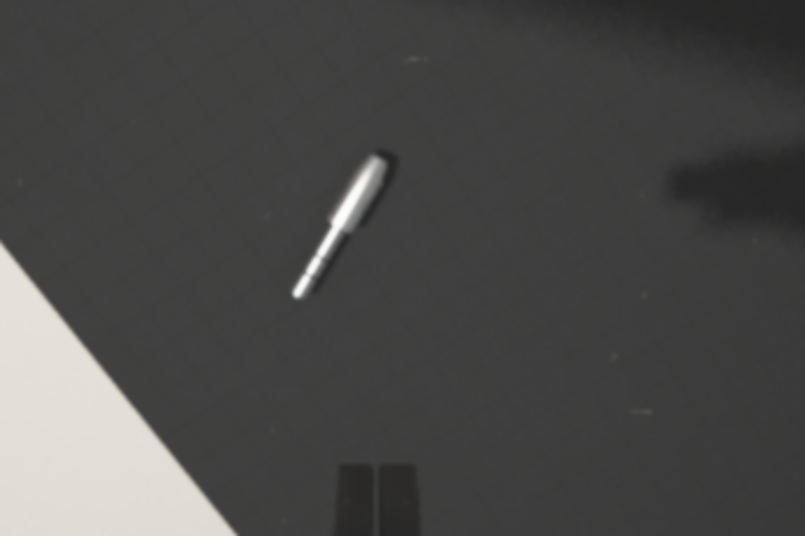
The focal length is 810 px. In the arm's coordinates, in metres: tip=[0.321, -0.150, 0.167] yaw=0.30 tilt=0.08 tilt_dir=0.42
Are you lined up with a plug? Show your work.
Plug: pixel (344, 219)
Going straight down, the gripper lands at: (333, 186)
Gap right in the picture: about 0.003 m
Gap up in the picture: about -0.008 m
Picture right, in the arm's axes = (cos(yaw), sin(yaw)) = (cos(0.30), sin(0.30)) = (0.955, 0.296)
Picture up, in the arm's axes = (-sin(yaw), cos(yaw)) = (-0.296, 0.955)
Move = gap right * picture right + gap up * picture up = 0.003 * (0.955, 0.296) + (-0.008) * (-0.296, 0.955) = (0.005, -0.007) m
Goal = tip + move = (0.321, -0.150) + (0.005, -0.007) = (0.326, -0.157) m
Length of the move = sqrt(0.005^2 + (-0.007)^2) = 0.009 m
Lined up (within 0.02 m)? 0.009 < 0.02, so yes
